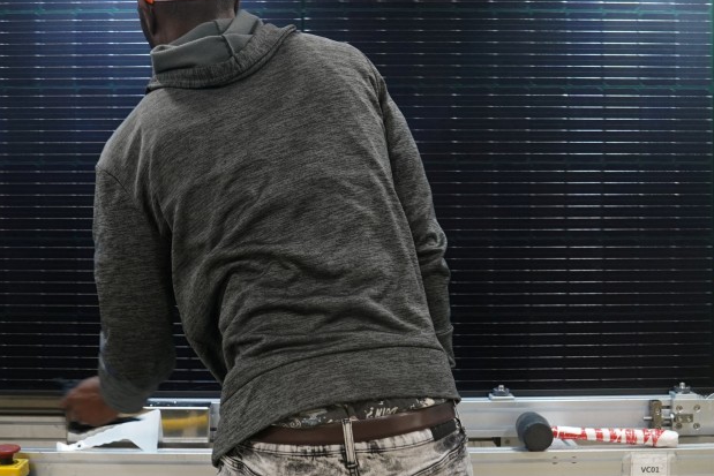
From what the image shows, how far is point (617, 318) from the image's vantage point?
3.06 m

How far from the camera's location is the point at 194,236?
73.0 inches

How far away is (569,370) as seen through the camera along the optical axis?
305cm

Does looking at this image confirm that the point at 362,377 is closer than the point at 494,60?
Yes

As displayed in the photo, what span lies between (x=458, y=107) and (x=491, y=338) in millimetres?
707

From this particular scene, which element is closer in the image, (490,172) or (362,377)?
(362,377)

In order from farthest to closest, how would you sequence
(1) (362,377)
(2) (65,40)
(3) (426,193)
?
(2) (65,40) > (3) (426,193) > (1) (362,377)

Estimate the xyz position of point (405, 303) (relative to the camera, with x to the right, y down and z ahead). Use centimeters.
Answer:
(9, 12, 183)

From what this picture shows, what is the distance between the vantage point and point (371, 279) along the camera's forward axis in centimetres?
180

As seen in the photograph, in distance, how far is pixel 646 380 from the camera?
308 centimetres

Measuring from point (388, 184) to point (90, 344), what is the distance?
1463mm

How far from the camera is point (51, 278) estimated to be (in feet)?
9.78

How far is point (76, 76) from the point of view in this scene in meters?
2.98

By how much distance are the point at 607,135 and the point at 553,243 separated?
36 cm

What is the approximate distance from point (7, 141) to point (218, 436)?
5.09ft

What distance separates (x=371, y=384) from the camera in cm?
172

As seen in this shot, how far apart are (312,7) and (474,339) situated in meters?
1.12

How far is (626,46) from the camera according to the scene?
3.06 m

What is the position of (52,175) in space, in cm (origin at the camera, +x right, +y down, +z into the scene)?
(-92, -19, 298)

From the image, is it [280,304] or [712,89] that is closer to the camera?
[280,304]

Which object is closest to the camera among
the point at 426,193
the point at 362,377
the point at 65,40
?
the point at 362,377

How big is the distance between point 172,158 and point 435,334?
2.04 feet

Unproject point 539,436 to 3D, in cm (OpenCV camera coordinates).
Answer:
(49, 54, 270)
